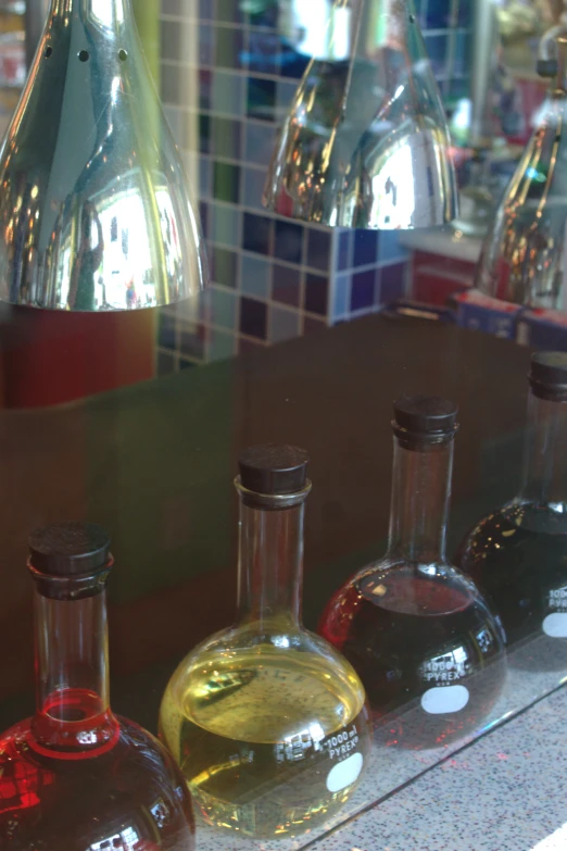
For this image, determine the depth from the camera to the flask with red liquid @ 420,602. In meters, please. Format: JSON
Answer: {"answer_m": 1.179}
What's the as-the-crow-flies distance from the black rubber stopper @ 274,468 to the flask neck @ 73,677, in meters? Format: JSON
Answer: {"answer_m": 0.168}
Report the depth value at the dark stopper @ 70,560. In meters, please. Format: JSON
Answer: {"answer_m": 0.926}
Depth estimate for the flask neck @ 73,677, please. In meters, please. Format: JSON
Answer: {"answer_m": 0.972}
